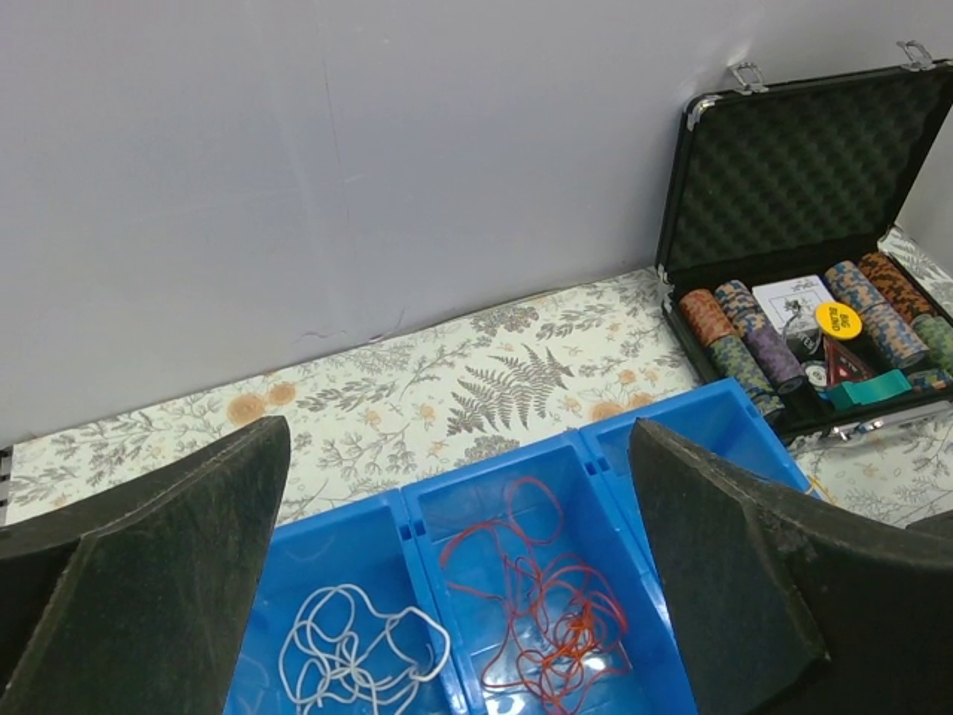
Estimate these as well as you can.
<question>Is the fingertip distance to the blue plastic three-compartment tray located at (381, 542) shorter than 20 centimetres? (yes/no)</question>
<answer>no</answer>
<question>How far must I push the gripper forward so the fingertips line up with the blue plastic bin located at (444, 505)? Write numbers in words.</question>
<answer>thirteen centimetres</answer>
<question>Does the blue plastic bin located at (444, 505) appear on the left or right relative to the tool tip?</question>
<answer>left</answer>
